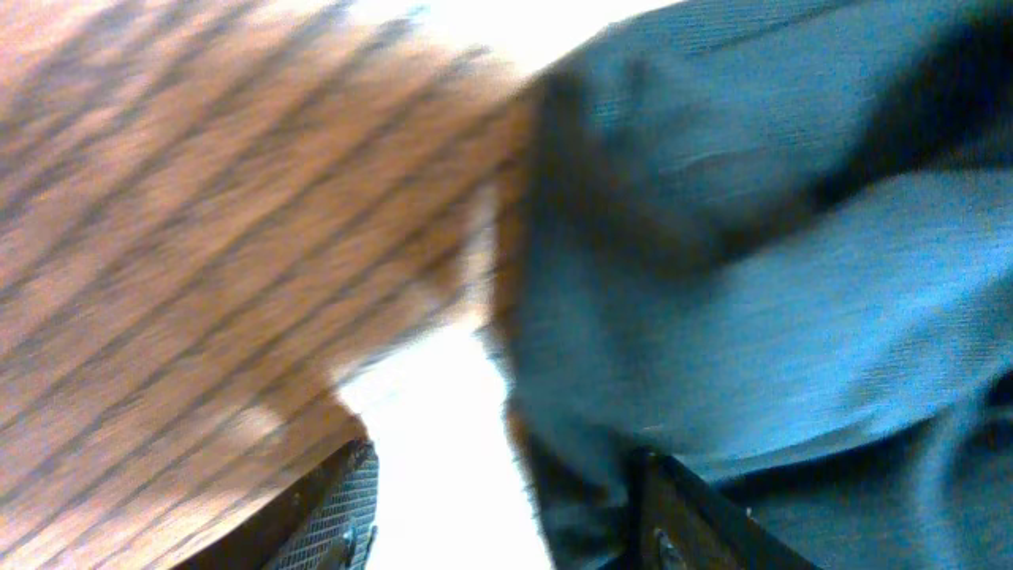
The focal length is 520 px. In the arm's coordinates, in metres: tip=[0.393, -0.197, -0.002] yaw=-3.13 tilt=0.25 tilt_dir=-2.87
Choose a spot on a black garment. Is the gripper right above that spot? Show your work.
Black garment: at (800, 369)
Where the gripper would land: (495, 446)
Gap right in the image ≈ 0.053 m
Gap up in the image ≈ 0.018 m
Image right, in the arm's axes = (cos(yaw), sin(yaw)) = (cos(-3.13), sin(-3.13)) = (-1.000, -0.012)
Image up, in the arm's axes = (-sin(yaw), cos(yaw)) = (0.012, -1.000)
Move = gap right · image right + gap up · image up = 0.053 · (-1.000, -0.012) + 0.018 · (0.012, -1.000) = (-0.053, -0.019) m
New position = tip + move = (0.393, -0.197) + (-0.053, -0.019) = (0.340, -0.216) m
Distance to move = √((-0.053)² + (-0.019)²) = 0.056 m
Lined up (within 0.02 m)? 0.056 ≥ 0.02, so no
